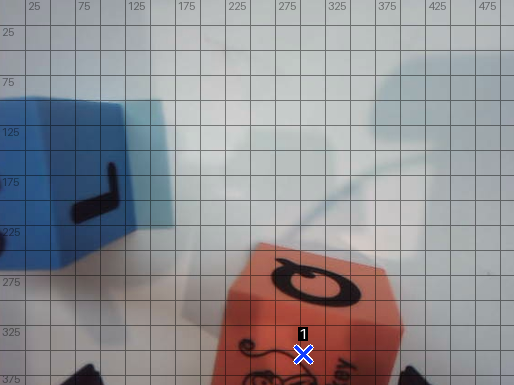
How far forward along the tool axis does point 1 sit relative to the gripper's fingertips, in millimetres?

20

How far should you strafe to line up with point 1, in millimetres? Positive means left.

-12

